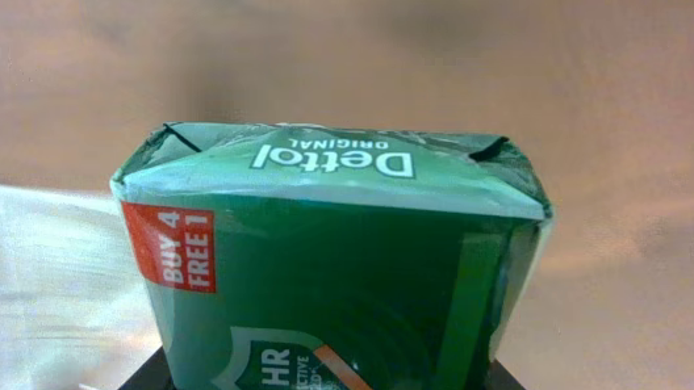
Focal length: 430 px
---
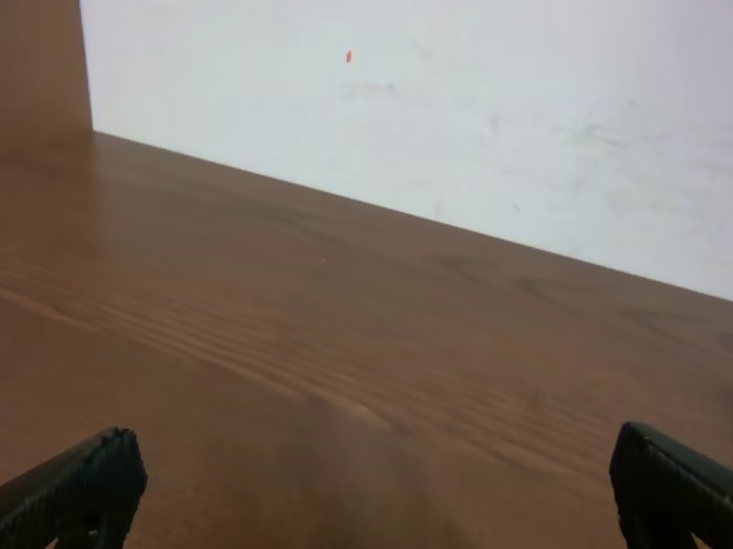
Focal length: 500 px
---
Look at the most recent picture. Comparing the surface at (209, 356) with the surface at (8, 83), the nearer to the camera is the surface at (209, 356).
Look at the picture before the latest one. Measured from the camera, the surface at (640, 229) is 33.9 cm away.
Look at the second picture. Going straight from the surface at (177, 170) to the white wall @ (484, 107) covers 38.1 cm.
